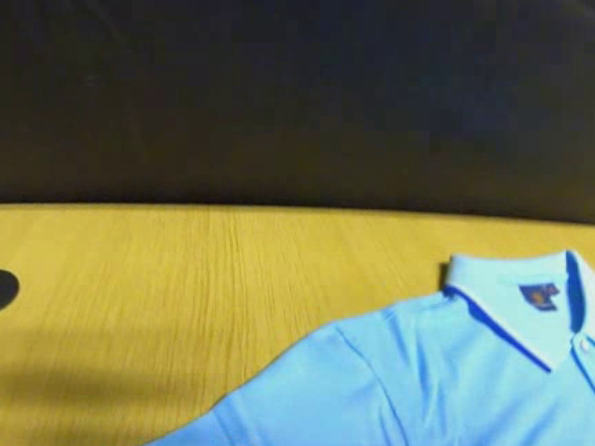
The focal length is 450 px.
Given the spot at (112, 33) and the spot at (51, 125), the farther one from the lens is the spot at (51, 125).
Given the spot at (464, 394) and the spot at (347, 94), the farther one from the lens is the spot at (347, 94).
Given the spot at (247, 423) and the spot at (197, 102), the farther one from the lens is the spot at (197, 102).
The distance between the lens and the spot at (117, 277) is 27.1 cm.
